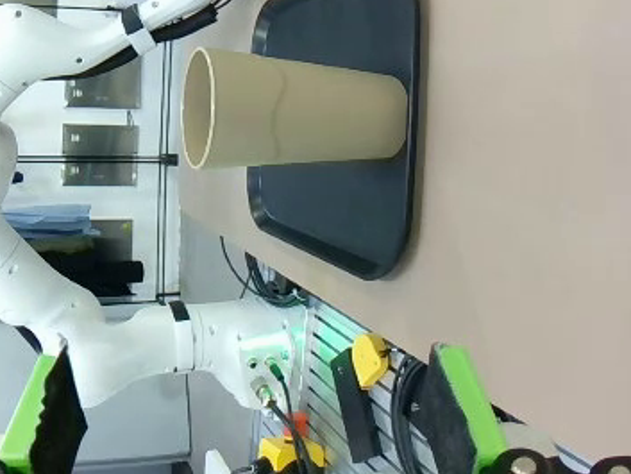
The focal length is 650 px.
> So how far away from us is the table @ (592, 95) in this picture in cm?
32.5 cm
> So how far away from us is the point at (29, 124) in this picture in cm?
394.8 cm
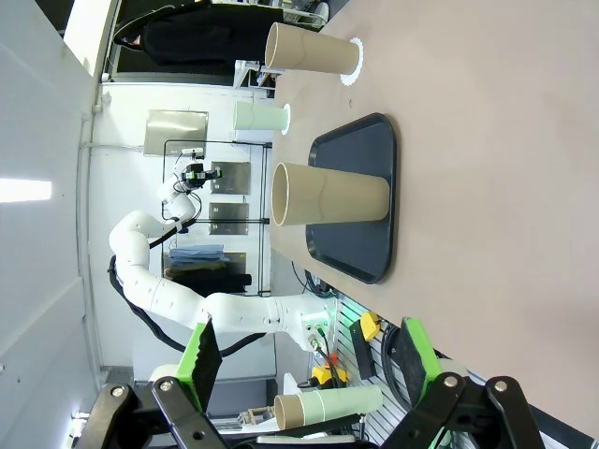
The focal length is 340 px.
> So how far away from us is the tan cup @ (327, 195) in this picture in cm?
43.7 cm
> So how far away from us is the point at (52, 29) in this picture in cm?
217.0 cm
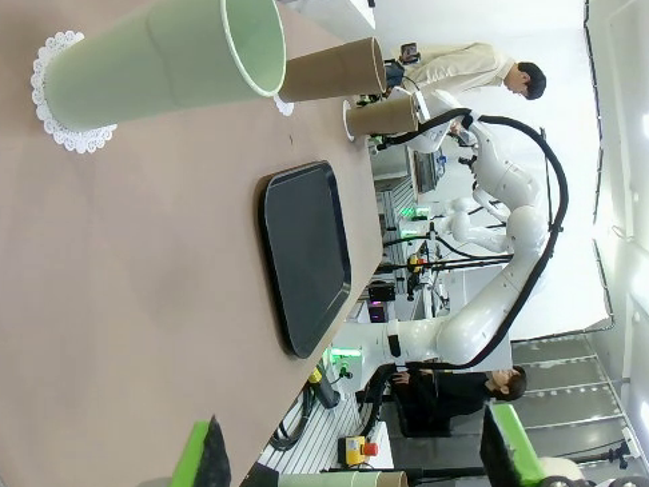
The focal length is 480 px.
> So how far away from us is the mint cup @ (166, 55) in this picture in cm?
25.3 cm
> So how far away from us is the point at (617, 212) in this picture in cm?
369.6 cm
